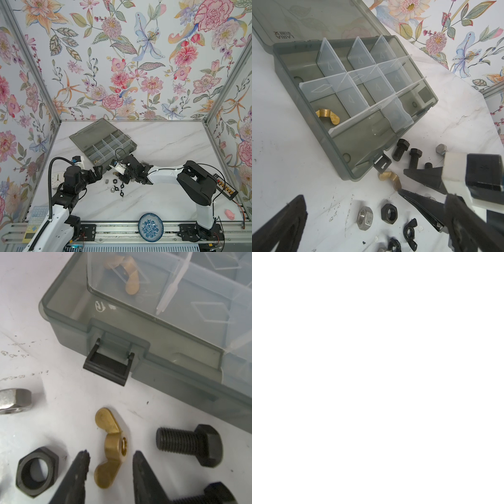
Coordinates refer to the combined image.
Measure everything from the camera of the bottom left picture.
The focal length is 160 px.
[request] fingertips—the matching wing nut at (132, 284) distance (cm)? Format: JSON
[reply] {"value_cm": 12.4}
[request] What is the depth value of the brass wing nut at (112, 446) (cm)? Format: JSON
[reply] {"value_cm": 10.9}
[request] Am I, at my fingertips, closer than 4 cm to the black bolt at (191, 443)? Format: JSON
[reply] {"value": false}
